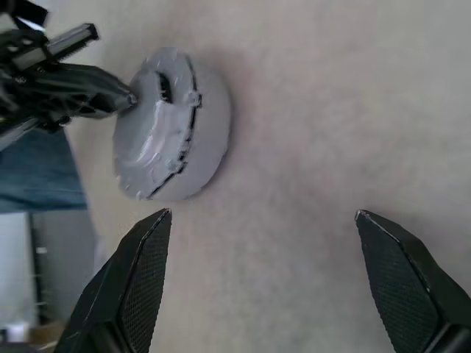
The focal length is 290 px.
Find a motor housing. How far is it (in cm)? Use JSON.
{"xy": [209, 143], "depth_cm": 14.8}
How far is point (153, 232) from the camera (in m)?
0.084
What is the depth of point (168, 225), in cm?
9.8
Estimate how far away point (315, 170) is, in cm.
12.0
